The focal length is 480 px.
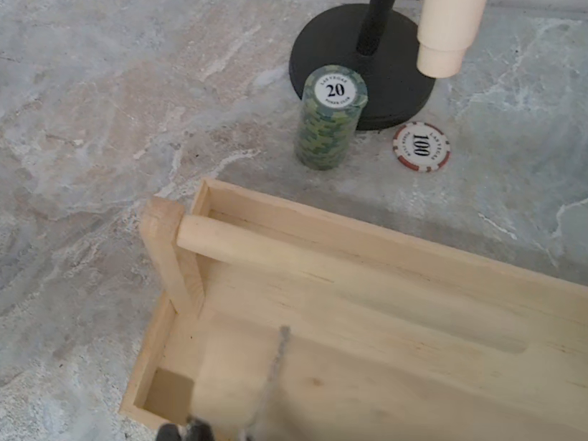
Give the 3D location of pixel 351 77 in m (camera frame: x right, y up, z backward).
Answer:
(0.036, 0.090, -0.335)

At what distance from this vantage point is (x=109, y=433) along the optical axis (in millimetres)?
301

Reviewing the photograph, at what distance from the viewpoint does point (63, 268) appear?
13.13 inches

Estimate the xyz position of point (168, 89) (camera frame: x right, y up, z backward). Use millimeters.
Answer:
(-109, 105, -398)

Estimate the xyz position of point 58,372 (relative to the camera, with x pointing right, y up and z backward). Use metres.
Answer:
(-0.159, -0.097, -0.309)

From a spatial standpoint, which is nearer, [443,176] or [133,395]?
[133,395]

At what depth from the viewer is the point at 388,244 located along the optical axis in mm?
325

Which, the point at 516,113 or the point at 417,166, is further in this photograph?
the point at 516,113

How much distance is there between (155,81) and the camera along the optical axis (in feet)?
1.312

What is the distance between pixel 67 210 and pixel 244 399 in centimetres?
18.3

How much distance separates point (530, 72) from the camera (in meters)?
0.435

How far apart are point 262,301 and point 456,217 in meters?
0.150

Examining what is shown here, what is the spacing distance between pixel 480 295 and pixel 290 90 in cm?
19.4

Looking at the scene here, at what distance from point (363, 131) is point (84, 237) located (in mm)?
232

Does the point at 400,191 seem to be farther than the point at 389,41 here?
No

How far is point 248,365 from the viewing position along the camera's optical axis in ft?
1.064

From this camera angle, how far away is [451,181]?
39.2 cm

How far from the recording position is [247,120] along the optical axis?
394mm

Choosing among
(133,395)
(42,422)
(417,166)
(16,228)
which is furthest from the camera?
(417,166)

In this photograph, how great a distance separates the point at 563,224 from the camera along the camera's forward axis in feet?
1.273

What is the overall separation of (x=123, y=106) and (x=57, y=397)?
21.7cm

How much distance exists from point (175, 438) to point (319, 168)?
0.307 m

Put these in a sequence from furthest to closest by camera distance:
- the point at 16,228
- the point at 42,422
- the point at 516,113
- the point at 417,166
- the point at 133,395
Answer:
1. the point at 516,113
2. the point at 417,166
3. the point at 16,228
4. the point at 42,422
5. the point at 133,395
